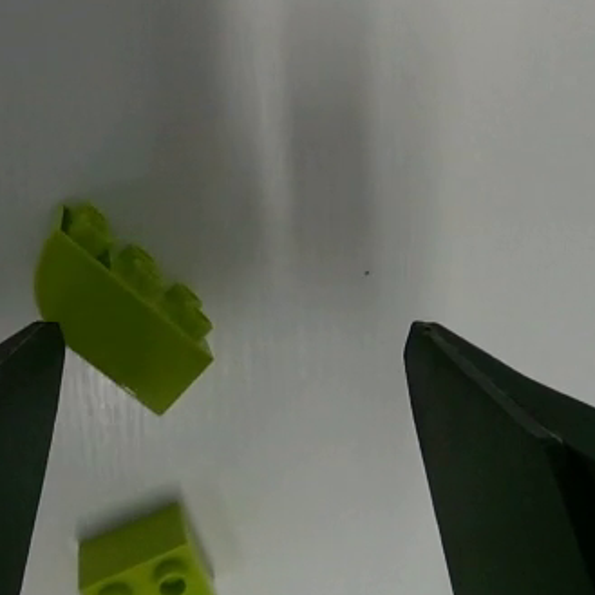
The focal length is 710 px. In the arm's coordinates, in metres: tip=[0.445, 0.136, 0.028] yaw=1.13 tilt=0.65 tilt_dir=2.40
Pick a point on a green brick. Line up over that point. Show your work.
Green brick: at (145, 579)
Spot straight below the gripper: (208, 308)
Gap right in the image ≈ -0.018 m
Gap up in the image ≈ -0.077 m
Image right, in the arm's axes = (cos(yaw), sin(yaw)) = (cos(1.13), sin(1.13)) = (0.427, 0.904)
Image up, in the arm's axes = (-sin(yaw), cos(yaw)) = (-0.904, 0.427)
Move = gap right × image right + gap up × image up = -0.018 × (0.427, 0.904) + (-0.077) × (-0.904, 0.427) = (0.062, -0.049) m
New position = tip + move = (0.445, 0.136) + (0.062, -0.049) = (0.507, 0.087) m
Distance to move = √(0.062² + (-0.049)²) = 0.079 m
Lined up before the move (within 0.02 m)? 0.079 ≥ 0.02, so no
